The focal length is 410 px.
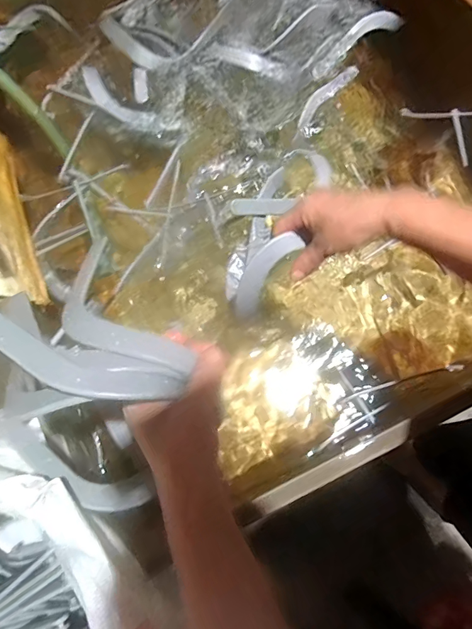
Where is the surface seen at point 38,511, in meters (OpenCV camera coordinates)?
(-0.157, 0.156, 0.329)

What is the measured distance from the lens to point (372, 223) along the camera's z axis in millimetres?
373

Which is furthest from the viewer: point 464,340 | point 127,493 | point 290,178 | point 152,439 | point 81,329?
point 464,340

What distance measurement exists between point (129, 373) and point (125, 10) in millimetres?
710

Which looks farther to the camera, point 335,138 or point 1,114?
point 1,114

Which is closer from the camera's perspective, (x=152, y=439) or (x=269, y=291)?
(x=152, y=439)

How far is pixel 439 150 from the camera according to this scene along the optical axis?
703 millimetres

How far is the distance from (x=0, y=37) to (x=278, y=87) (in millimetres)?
474

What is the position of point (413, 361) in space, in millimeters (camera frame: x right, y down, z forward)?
(296, 79, 692)

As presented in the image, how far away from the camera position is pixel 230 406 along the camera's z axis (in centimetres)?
67.6

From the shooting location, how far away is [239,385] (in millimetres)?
683

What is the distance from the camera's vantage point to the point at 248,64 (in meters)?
0.684

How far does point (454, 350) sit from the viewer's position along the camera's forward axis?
706 mm

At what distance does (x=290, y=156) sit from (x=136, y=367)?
47.8cm

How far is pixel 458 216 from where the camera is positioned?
0.341 meters

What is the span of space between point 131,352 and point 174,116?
19.80 inches

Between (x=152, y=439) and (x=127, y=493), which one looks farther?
(x=127, y=493)

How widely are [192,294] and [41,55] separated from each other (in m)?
0.630

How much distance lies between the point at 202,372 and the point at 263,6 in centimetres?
68.8

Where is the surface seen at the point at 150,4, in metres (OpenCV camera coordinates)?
(-0.144, -0.523, 0.696)

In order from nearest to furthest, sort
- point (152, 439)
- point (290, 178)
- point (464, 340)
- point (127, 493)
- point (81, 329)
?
1. point (152, 439)
2. point (81, 329)
3. point (127, 493)
4. point (290, 178)
5. point (464, 340)

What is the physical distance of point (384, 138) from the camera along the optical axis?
678 mm

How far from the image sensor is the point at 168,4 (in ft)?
2.294
